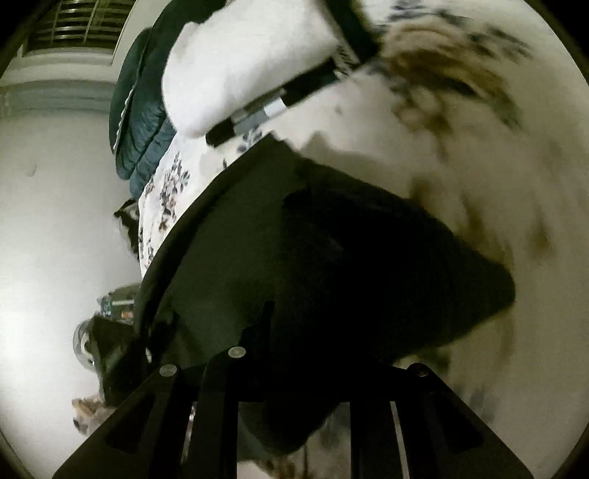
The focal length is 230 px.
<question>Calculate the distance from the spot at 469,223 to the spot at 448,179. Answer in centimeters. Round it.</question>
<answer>3 centimetres</answer>
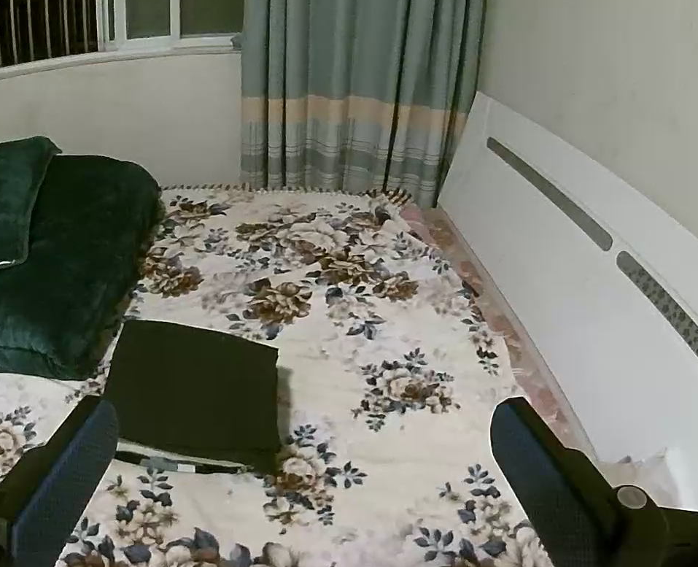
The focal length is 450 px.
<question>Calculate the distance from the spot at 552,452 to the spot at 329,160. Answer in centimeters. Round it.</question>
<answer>130 centimetres</answer>
